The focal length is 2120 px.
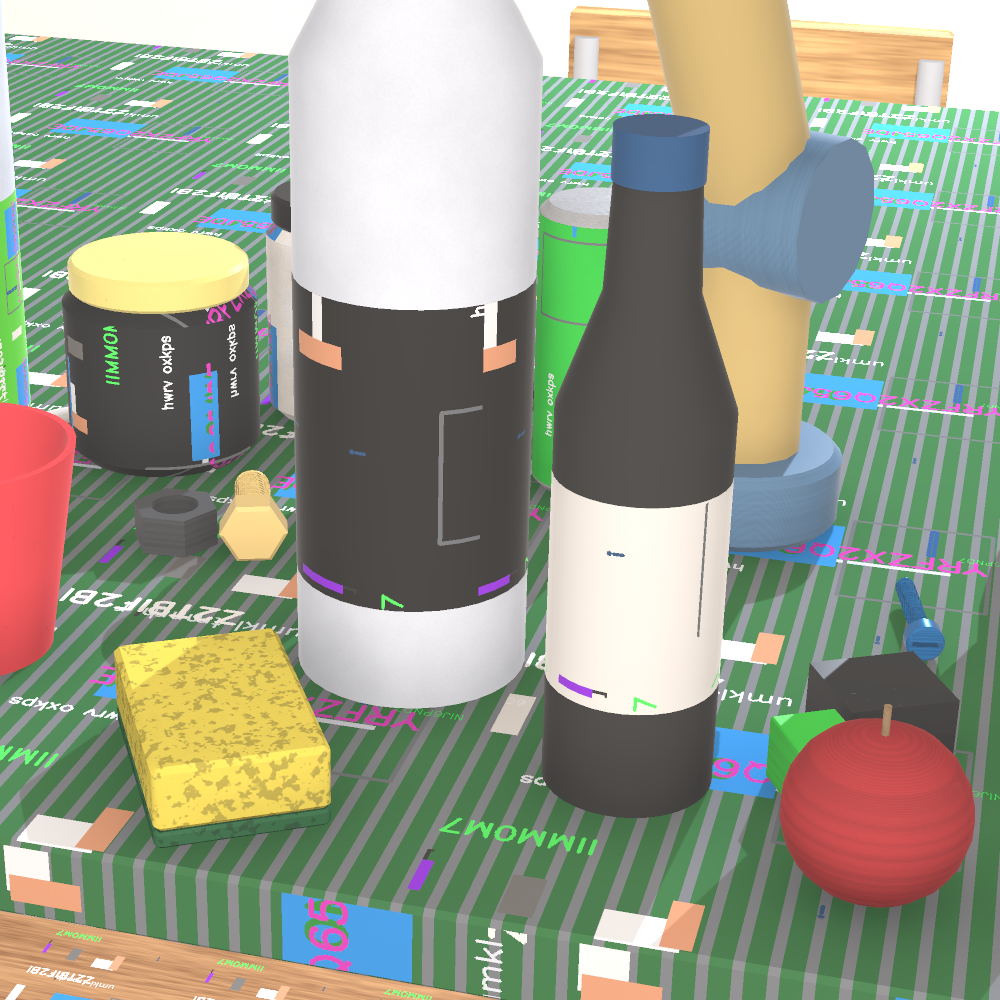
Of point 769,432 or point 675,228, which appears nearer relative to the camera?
point 675,228

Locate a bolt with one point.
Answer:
(253, 520)

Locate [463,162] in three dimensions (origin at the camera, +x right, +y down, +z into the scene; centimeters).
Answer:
(-1.2, -11.2, 70.5)

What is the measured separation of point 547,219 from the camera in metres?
0.92

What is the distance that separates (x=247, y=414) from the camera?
0.99m

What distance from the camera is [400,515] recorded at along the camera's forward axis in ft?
2.47

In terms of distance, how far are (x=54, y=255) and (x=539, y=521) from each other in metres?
0.48

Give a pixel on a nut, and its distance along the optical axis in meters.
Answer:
(175, 522), 0.892 meters

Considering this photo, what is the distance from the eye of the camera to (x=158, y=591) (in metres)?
0.87

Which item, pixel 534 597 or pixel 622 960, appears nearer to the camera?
pixel 622 960

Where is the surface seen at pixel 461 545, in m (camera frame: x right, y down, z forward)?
(-0.014, 0.016, 0.761)

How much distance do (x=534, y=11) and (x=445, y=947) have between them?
3497 millimetres

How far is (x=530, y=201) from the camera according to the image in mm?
734

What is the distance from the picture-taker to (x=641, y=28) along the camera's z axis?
2.35m

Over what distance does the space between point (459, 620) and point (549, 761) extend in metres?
0.07

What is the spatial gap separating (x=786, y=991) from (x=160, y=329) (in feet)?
1.46

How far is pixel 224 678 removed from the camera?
73.9 centimetres

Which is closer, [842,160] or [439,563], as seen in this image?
[439,563]

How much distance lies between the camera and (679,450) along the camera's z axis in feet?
2.18
